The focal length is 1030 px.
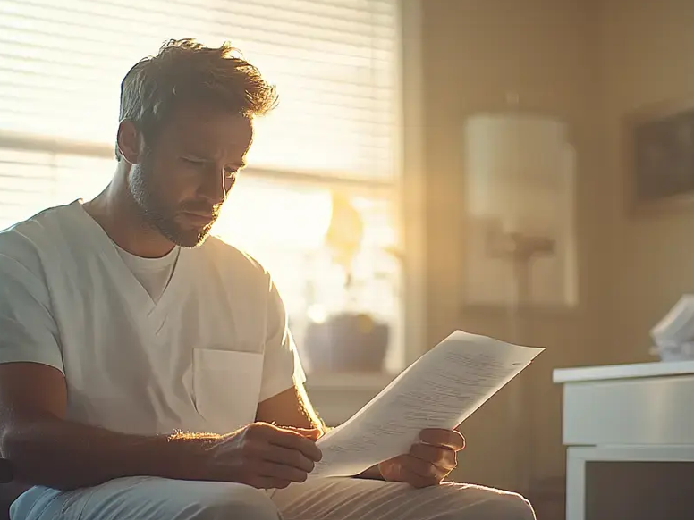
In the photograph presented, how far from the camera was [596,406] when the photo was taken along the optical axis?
213 cm

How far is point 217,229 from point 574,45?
149 centimetres

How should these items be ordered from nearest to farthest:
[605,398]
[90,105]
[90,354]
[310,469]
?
[310,469]
[90,354]
[605,398]
[90,105]

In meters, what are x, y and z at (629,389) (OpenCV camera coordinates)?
(0.56, 0.26, 2.03)

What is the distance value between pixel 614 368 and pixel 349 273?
3.32ft

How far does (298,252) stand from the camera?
9.68 ft

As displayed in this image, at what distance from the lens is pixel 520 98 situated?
3413 mm

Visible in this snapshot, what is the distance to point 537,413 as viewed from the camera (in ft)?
10.9

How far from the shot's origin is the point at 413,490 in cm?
143

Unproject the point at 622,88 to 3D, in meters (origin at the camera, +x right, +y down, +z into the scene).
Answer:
(0.93, -0.58, 3.45)

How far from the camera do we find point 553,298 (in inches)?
130

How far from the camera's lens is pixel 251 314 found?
1734 mm

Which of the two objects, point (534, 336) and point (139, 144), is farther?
point (534, 336)

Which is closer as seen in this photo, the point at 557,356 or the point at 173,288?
the point at 173,288

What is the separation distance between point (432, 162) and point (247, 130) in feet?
5.43

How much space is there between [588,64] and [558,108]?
215 millimetres

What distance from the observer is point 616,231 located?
136 inches

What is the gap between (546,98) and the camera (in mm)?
3467

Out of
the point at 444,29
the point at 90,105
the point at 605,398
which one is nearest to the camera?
the point at 605,398

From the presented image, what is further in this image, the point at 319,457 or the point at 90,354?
the point at 90,354

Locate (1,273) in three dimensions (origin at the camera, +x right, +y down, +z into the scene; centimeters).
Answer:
(-49, 2, 147)

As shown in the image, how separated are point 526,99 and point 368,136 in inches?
24.8

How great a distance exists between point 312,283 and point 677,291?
1.16 meters
